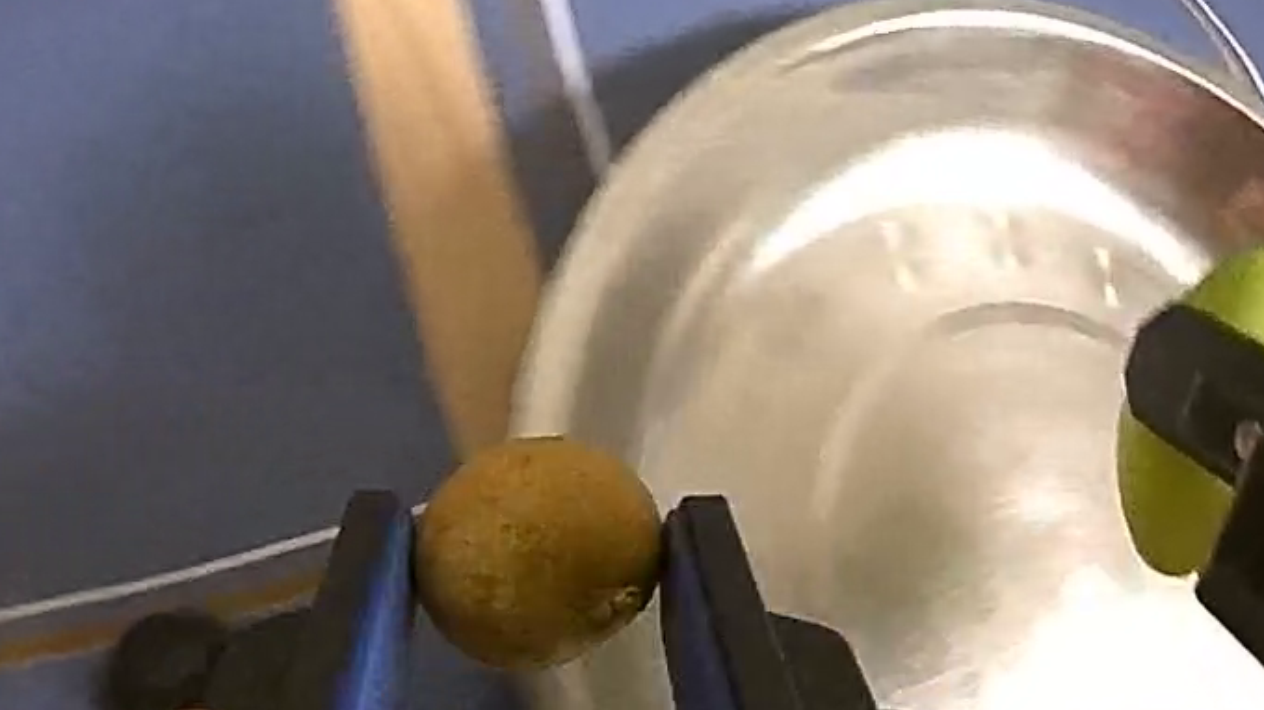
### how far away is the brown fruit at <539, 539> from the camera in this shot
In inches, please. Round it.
Approximately 4in.

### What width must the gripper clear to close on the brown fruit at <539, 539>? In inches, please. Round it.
Approximately 1in.

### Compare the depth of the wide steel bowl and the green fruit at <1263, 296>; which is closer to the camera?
The green fruit.

